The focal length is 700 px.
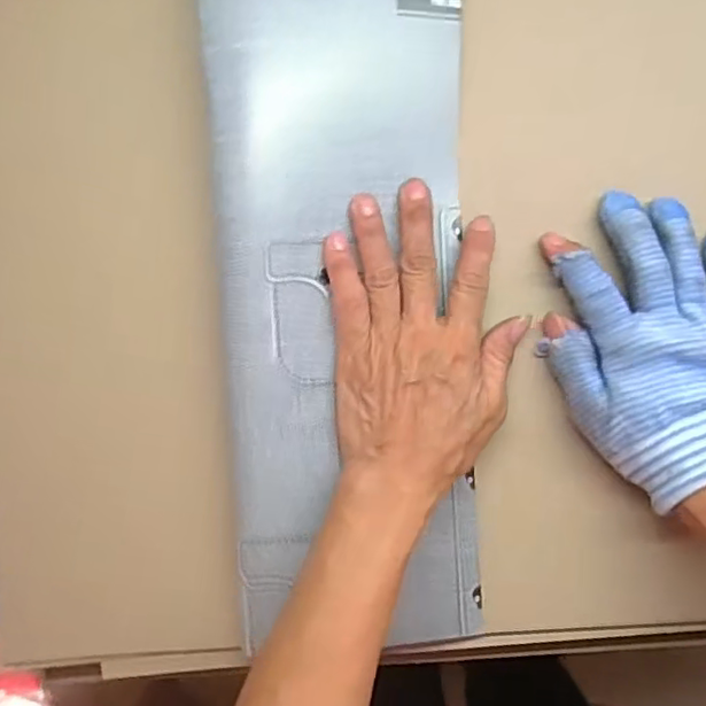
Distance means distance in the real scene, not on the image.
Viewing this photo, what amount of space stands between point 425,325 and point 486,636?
18.5 centimetres

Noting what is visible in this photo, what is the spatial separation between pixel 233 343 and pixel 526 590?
216mm

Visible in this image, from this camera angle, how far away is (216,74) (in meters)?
0.366

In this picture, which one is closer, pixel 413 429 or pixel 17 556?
pixel 413 429

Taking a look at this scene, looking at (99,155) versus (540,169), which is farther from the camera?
(540,169)

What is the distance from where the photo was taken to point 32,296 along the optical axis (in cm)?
40.8

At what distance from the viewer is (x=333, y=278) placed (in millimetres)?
370

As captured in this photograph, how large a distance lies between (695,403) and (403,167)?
7.60 inches

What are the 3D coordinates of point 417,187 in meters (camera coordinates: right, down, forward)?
(0.034, -0.087, 0.381)

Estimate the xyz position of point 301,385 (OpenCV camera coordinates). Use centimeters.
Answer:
(-2.8, 1.8, 37.3)

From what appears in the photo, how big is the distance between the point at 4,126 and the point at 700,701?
4.563 ft

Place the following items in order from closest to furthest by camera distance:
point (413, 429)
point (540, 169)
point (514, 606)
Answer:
point (413, 429)
point (514, 606)
point (540, 169)

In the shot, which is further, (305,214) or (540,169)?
(540,169)

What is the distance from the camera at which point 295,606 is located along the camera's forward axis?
0.315m

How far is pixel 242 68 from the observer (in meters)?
0.363

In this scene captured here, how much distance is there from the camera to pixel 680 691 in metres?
1.256

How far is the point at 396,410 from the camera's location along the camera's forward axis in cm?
35.3

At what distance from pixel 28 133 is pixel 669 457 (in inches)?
15.42

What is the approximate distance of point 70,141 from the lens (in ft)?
1.336

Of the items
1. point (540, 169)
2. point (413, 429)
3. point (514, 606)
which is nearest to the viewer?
point (413, 429)

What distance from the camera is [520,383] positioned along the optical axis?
1.313 feet

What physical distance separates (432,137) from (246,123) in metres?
0.100

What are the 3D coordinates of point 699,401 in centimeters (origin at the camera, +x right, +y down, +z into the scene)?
(17.4, 2.5, 35.4)
